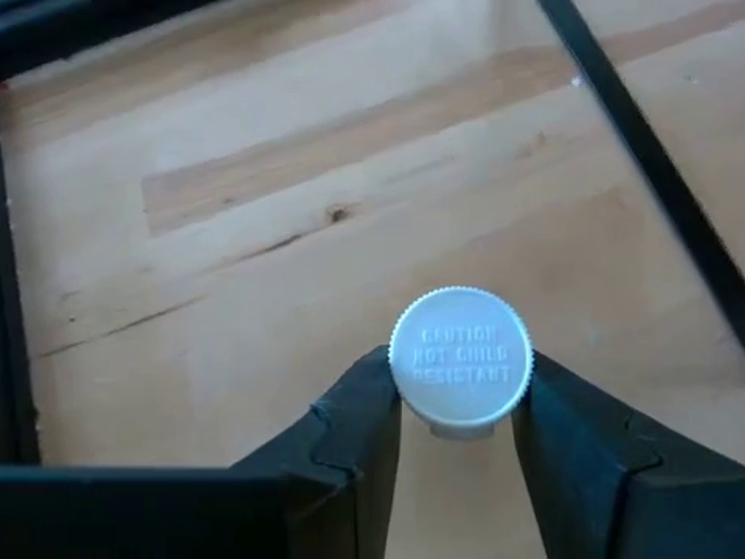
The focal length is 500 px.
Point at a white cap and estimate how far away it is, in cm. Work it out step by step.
Position in the image: (461, 343)
Endpoints: (409, 307), (511, 409)
Size in pixels = √((511 - 409)² + (409 - 307)²) = 144 px
Actual size ≈ 2.6 cm
Distance from the camera = focal length × actual size / size in pixels = 500 × 2.6 / 144 = 9.0 cm
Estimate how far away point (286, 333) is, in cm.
16.9
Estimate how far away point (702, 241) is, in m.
0.165
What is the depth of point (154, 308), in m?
0.175
